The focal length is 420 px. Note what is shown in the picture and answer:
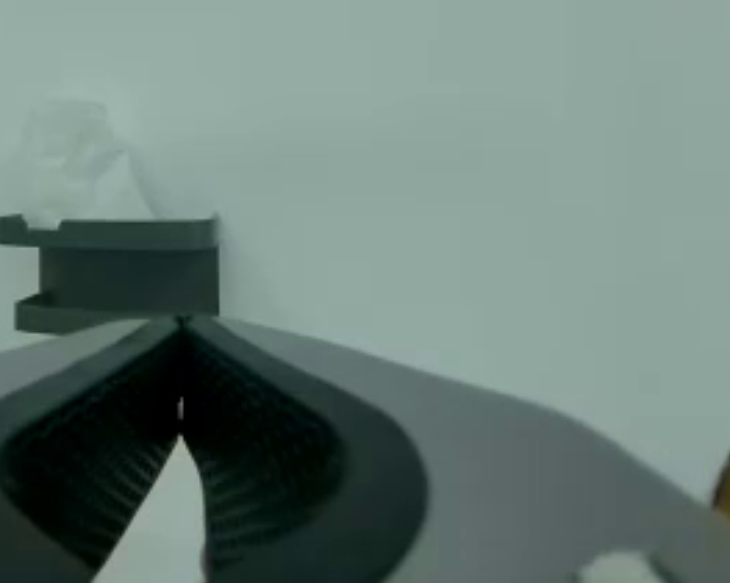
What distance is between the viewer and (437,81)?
0.40m

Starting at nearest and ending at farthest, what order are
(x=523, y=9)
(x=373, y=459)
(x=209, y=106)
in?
1. (x=373, y=459)
2. (x=209, y=106)
3. (x=523, y=9)

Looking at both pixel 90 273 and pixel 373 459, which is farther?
pixel 90 273

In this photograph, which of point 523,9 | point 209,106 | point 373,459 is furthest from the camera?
point 523,9

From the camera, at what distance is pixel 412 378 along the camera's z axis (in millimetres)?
95

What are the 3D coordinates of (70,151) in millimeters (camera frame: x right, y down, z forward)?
(-270, -116, 313)

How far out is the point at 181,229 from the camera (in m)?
0.29

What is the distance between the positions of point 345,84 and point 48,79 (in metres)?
0.30

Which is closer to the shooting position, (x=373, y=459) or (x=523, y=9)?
(x=373, y=459)

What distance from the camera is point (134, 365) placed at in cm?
8.6

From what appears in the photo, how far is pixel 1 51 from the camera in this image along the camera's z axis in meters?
0.26

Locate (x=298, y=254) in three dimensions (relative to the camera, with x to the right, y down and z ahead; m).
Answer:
(-0.062, -0.034, 0.409)

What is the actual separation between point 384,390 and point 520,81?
0.43 metres

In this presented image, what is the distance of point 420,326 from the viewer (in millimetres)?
451

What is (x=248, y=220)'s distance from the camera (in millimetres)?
388

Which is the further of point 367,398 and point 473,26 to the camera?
point 473,26

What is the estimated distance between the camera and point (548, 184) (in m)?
0.45

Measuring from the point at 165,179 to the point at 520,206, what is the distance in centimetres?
35.6

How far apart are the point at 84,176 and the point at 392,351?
0.34 metres

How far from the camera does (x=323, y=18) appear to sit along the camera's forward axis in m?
0.35

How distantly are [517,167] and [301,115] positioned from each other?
0.23 m

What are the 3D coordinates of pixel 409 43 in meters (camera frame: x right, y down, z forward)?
(0.059, -0.235, 0.384)

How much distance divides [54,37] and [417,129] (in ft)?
1.26
